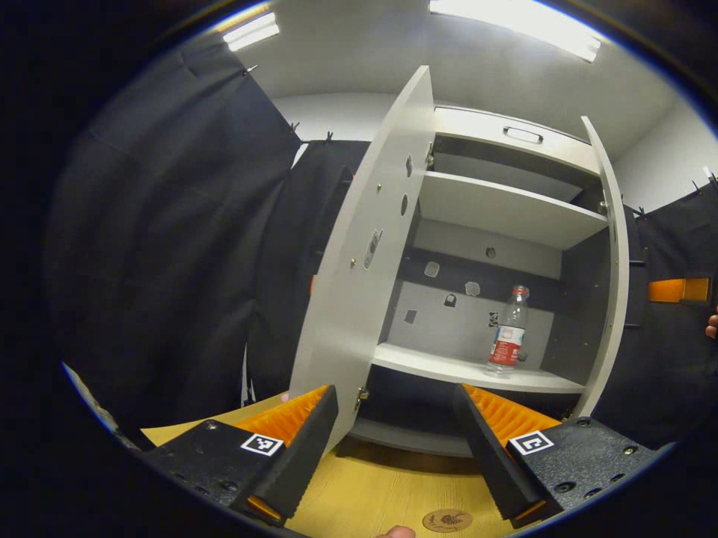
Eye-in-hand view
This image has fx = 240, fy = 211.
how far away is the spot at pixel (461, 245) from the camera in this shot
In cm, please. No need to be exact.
67 cm
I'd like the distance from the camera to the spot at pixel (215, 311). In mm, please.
795 mm
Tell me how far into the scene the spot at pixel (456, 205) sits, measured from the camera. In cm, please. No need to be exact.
57 cm
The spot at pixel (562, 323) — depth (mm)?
464 mm
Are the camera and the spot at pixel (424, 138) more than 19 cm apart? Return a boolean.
true
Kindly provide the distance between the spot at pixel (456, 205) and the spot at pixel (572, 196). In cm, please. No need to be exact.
41 cm
